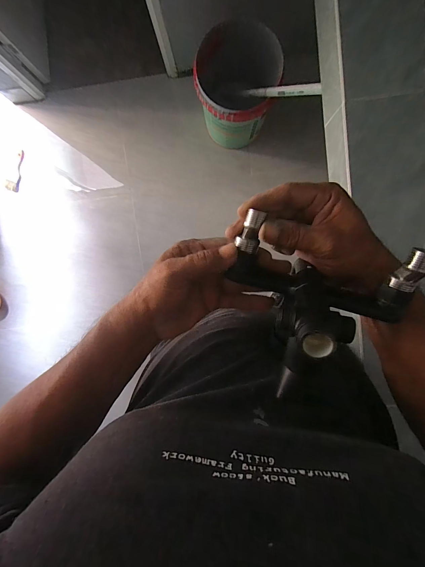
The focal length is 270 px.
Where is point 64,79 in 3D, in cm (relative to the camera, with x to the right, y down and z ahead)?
(-80.1, -109.9, 146.2)

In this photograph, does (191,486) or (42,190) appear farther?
(42,190)

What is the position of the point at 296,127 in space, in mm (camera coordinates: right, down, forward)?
(363, -672, 1168)

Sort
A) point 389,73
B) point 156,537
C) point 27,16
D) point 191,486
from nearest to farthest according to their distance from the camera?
point 156,537
point 191,486
point 389,73
point 27,16

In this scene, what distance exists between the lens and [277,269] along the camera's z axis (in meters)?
0.285

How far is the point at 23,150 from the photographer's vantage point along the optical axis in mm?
1333

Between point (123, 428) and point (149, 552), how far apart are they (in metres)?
0.080

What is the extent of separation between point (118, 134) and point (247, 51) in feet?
2.321

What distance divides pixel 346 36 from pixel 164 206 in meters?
0.991

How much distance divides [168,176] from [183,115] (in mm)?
355

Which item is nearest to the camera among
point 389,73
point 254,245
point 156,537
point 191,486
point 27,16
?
point 156,537

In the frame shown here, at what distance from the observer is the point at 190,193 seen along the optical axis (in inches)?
52.46

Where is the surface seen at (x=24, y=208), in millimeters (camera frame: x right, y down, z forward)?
(-942, -374, 1355)

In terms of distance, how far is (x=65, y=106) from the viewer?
1.326 metres

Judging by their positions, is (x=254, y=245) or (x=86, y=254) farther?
(x=86, y=254)

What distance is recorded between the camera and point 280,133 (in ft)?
3.934

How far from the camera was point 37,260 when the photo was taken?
1.382 metres

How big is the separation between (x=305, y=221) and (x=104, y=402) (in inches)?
11.14

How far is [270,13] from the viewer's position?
0.860 metres

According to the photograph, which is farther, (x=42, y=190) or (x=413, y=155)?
(x=42, y=190)

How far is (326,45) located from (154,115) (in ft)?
3.438

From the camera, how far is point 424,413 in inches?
11.65

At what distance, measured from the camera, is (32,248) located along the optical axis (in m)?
1.381
